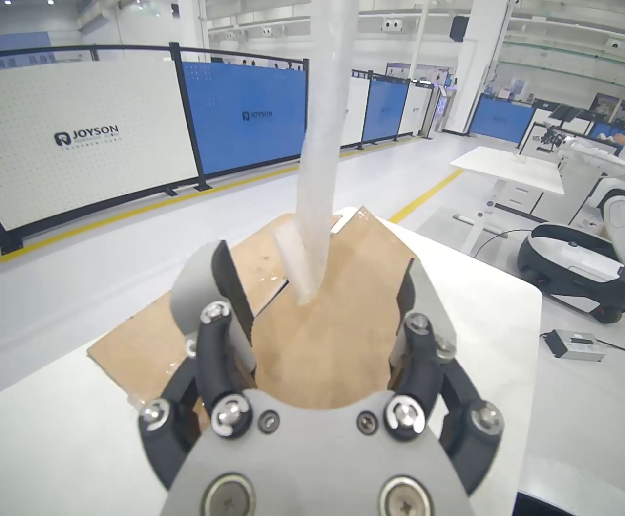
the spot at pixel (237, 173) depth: 251.9 cm.
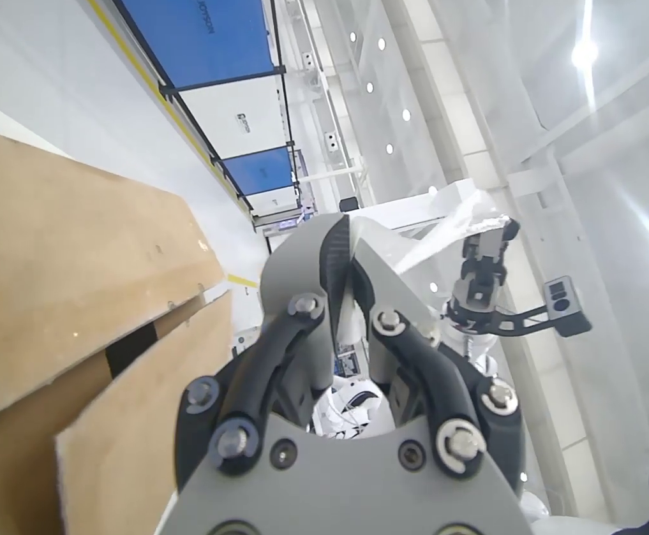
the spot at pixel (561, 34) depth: 339.9 cm.
